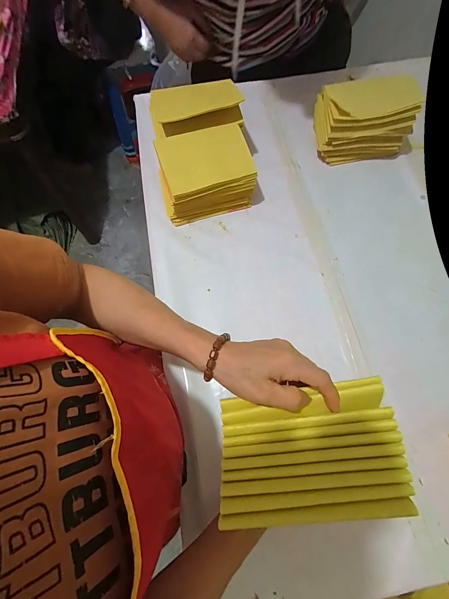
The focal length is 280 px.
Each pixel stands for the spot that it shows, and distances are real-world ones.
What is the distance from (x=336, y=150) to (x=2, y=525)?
70.1cm

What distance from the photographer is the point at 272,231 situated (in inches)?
21.47

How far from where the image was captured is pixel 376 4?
4.292ft

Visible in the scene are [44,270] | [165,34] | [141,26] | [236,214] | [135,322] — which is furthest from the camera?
[141,26]

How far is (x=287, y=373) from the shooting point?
25.4 centimetres

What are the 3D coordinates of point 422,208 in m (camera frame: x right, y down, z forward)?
(0.400, -0.183, 0.568)

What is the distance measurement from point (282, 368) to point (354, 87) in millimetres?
635

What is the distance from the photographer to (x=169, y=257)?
1.726 ft

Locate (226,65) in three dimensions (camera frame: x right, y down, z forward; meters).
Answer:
(0.006, -0.599, 0.721)

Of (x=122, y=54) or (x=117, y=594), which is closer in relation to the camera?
(x=117, y=594)

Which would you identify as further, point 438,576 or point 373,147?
point 373,147

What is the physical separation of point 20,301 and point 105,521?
171 mm

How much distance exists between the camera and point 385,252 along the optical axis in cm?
53.9

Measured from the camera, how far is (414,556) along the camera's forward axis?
0.371 metres

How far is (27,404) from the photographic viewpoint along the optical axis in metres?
0.164

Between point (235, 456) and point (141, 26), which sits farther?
point (141, 26)

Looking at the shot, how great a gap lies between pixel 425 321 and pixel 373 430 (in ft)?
1.067

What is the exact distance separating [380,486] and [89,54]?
1748mm

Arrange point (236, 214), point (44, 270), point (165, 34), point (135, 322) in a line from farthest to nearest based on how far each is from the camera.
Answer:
1. point (165, 34)
2. point (236, 214)
3. point (135, 322)
4. point (44, 270)

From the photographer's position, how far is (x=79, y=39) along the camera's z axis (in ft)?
3.844

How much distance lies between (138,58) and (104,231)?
2.829 ft

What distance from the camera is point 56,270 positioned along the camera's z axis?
0.264 meters

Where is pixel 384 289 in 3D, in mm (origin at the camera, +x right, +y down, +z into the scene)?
(293, -18, 514)
